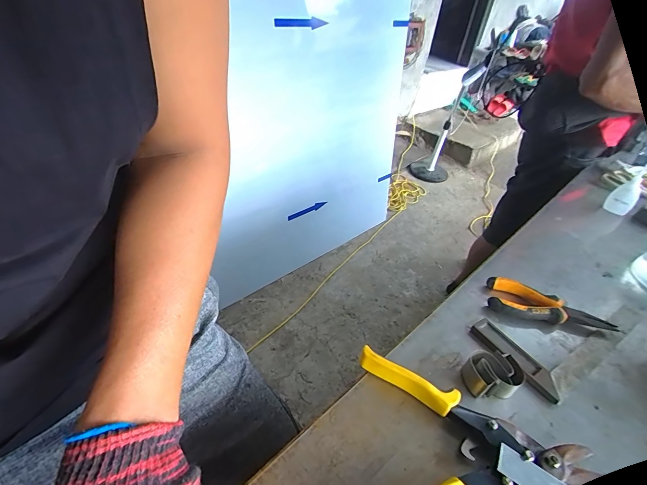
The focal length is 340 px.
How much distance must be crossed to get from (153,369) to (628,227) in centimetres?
90.1

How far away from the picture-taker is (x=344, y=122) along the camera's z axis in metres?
1.73

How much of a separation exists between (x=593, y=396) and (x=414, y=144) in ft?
8.37

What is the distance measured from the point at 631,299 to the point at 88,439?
69.9 cm

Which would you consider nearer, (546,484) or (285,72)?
(546,484)

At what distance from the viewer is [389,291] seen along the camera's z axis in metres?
1.52

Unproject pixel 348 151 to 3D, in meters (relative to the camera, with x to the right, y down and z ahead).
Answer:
(0.131, -0.474, 1.742)

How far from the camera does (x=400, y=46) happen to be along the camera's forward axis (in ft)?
4.71

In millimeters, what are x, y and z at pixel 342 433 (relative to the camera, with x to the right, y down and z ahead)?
(18, 179, 315)

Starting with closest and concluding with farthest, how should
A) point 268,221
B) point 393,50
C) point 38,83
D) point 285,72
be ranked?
point 38,83 < point 393,50 < point 285,72 < point 268,221

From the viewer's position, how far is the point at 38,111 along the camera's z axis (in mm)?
166

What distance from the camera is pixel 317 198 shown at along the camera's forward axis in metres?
2.01

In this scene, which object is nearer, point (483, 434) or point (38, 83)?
point (38, 83)

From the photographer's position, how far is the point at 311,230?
6.787 ft

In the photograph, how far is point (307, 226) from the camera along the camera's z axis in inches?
81.70

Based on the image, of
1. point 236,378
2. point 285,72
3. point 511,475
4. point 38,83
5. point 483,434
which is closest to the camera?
point 38,83

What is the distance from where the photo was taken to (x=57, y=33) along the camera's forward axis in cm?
15.3

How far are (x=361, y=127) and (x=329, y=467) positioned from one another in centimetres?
157.4

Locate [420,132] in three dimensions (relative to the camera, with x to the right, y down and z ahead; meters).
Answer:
(0.730, -0.831, 2.537)

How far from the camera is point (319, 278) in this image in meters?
1.52

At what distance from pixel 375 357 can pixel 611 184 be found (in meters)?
0.86

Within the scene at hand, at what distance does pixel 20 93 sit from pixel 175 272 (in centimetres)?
14.2
